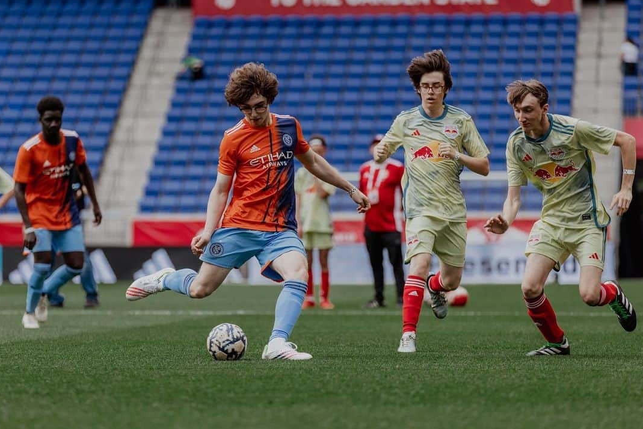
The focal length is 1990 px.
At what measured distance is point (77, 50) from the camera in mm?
55185

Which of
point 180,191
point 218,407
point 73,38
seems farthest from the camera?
point 73,38

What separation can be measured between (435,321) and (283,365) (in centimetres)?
874

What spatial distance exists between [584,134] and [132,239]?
2696 cm

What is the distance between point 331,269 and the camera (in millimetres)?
37031

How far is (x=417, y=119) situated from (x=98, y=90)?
3807 cm

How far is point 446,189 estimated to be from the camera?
14766 mm

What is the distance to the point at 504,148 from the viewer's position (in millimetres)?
44440

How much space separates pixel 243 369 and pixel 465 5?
42.5m

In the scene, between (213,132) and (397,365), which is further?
(213,132)

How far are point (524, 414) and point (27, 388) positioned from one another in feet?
9.39

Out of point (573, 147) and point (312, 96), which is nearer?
point (573, 147)

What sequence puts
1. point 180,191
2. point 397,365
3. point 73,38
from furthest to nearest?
point 73,38, point 180,191, point 397,365

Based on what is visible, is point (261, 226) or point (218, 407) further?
point (261, 226)

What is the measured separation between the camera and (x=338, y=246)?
37.2 meters

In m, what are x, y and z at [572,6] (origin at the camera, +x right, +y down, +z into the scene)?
(6.63, -5.50, 52.50)

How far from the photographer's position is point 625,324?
1425cm

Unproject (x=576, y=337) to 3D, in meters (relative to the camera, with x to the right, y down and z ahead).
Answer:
(2.14, 1.03, 16.66)

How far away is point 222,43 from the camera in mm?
54281

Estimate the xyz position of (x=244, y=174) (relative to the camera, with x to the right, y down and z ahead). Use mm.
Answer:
(-509, -266, 13125)

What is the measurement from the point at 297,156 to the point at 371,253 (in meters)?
12.7

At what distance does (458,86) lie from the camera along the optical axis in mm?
49440

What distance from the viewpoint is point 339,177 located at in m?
13.9
